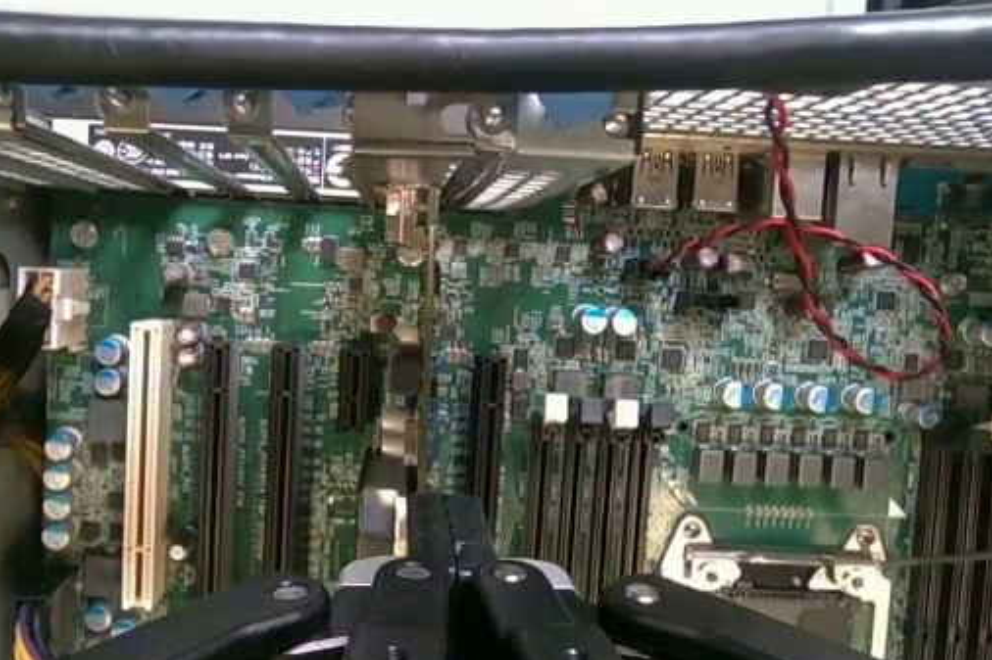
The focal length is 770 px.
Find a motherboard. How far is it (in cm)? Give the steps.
Location: (636, 418)
Edge pixels: (48, 407), (940, 418)
Size in pixels = sqrt((940 - 48)^2 + (418 - 407)^2) = 892 px
Physical size: about 27.5 cm
Depth = focal length * physical size / size in pixels = 770 * 27.5 / 892 = 23.7 cm
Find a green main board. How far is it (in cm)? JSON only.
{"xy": [322, 275], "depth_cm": 23.8}
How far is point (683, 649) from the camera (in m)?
0.096
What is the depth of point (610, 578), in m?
0.239
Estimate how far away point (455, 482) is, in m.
0.240
